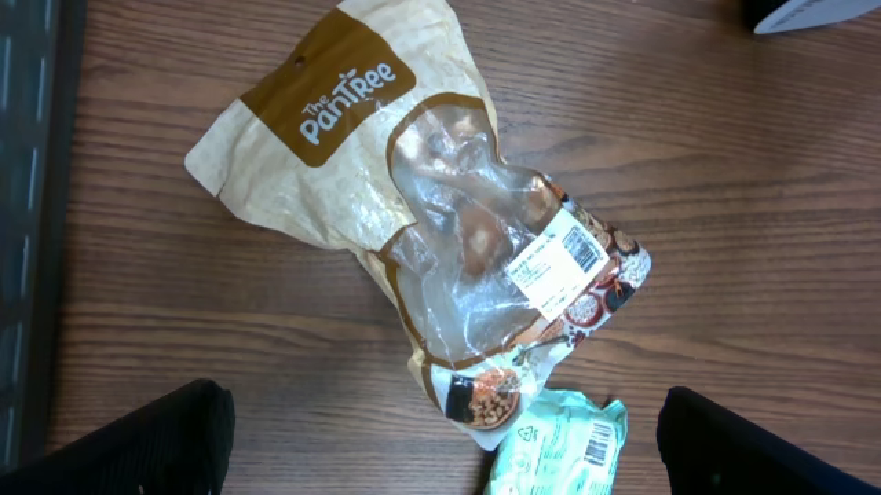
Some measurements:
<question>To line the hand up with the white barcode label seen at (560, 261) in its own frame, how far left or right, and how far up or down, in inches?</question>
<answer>To line the gripper up with the white barcode label seen at (560, 261) in its own frame, it should move 2.4 inches right and 1.4 inches down.</answer>
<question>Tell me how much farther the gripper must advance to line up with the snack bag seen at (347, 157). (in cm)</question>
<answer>Still 12.5 centimetres.</answer>
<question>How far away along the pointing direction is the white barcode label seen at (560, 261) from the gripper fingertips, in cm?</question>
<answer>About 13.5 centimetres along the axis.</answer>
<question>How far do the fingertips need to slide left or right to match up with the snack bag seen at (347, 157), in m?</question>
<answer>For the snack bag seen at (347, 157): 0.041 metres left.</answer>
